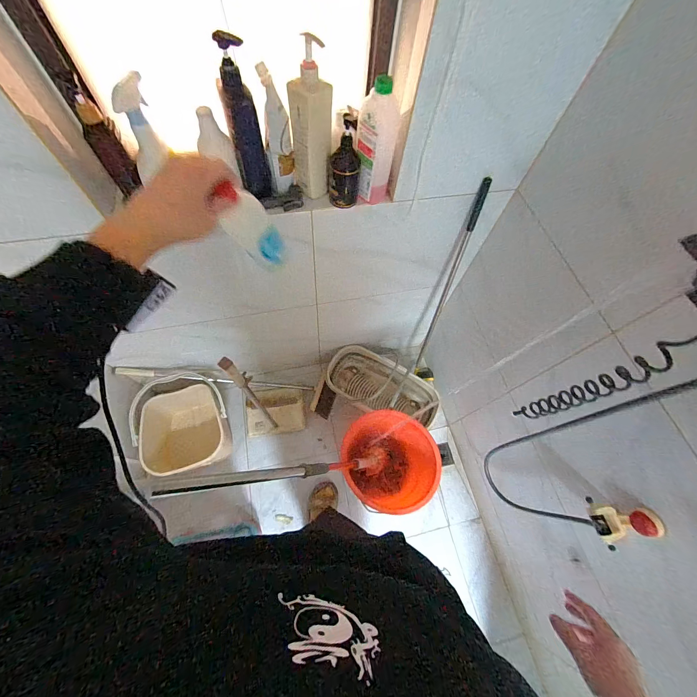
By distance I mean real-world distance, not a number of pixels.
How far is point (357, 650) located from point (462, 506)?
133.3 centimetres

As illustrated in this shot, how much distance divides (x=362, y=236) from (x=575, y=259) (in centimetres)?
71.1

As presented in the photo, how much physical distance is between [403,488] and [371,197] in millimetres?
1112

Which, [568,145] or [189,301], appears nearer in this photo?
[568,145]

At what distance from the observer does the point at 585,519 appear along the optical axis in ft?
2.543

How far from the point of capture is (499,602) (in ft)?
3.878

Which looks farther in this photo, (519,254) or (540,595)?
(540,595)

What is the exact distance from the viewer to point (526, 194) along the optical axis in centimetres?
80.2

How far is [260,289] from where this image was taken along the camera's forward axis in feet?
4.178

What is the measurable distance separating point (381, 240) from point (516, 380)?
0.704 meters

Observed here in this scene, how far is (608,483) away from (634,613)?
0.283 m

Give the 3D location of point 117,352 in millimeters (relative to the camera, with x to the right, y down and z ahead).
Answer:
(-851, 15, 1108)

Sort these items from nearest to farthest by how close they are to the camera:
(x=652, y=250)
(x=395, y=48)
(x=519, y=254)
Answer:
(x=652, y=250)
(x=395, y=48)
(x=519, y=254)

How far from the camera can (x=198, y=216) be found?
0.336 m

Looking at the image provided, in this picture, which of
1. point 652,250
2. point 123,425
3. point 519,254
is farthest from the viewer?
point 123,425

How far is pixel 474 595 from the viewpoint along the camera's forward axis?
118.7 cm

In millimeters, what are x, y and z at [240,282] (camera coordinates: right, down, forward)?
(-443, -270, 1236)

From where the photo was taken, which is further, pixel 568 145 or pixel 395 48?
pixel 568 145

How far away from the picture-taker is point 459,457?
1411 millimetres

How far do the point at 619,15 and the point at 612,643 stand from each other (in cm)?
99.4

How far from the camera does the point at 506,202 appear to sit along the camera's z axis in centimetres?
86.8

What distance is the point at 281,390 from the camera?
1.416 metres

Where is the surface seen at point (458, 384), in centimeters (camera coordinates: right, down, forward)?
(49.7, 16.0, 136.0)
